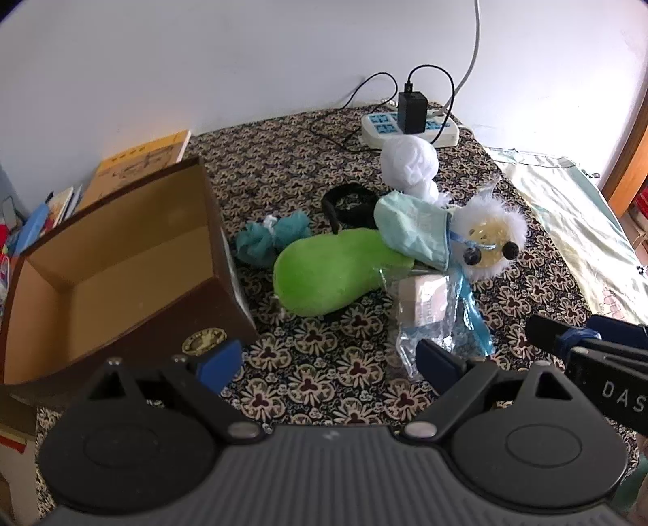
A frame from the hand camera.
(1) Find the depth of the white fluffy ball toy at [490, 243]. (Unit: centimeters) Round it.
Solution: 28
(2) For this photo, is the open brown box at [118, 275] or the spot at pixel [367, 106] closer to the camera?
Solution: open brown box at [118, 275]
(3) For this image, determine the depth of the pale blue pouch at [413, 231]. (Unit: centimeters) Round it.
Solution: 26
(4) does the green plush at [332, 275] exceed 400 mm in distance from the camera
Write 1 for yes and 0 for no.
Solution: 0
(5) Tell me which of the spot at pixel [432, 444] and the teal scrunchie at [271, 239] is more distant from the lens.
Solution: teal scrunchie at [271, 239]
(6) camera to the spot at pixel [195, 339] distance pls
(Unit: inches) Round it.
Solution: 9
